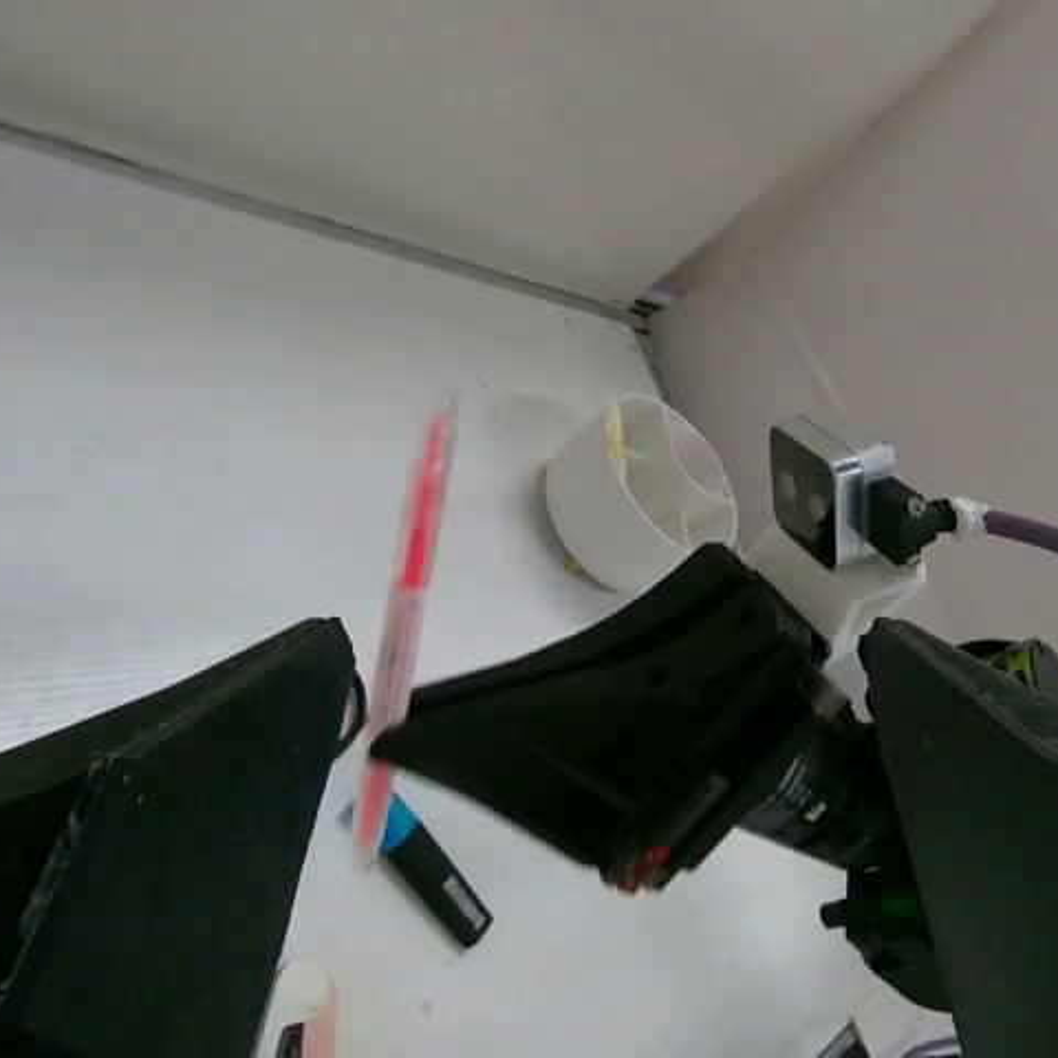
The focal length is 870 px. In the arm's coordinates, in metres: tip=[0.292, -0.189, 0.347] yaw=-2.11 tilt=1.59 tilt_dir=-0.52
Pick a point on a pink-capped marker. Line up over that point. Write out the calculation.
Pink-capped marker: at (393, 684)
Going straight down, the gripper lands at: (29, 990)
Gap right in the picture ≈ 0.008 m
Gap up in the picture ≈ 0.034 m
Picture right, in the arm's axes = (cos(yaw), sin(yaw)) = (cos(-2.11), sin(-2.11)) = (-0.513, -0.858)
Picture up, in the arm's axes = (-sin(yaw), cos(yaw)) = (0.858, -0.513)
Move = gap right * picture right + gap up * picture up = 0.008 * (-0.513, -0.858) + 0.034 * (0.858, -0.513) = (0.025, -0.024) m
New position = tip + move = (0.292, -0.189) + (0.025, -0.024) = (0.317, -0.213) m
Distance to move = sqrt(0.025^2 + (-0.024)^2) = 0.035 m
Lined up to begin with (within 0.02 m)? 0.035 >= 0.02, so no
